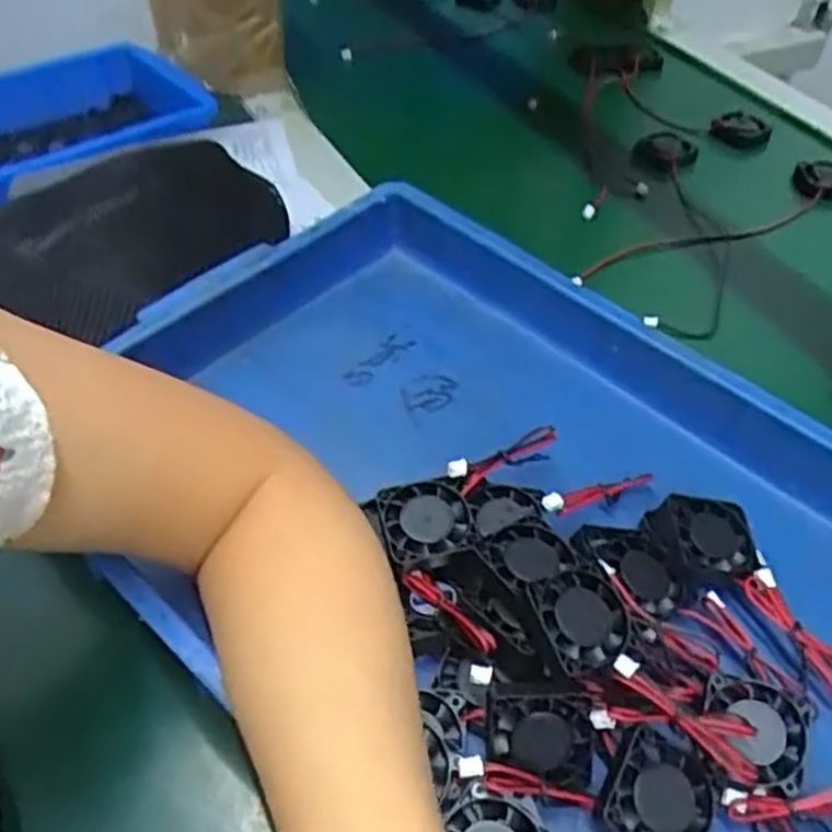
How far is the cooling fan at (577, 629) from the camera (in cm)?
33.4
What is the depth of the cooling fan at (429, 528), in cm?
37.9
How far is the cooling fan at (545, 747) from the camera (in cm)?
31.9
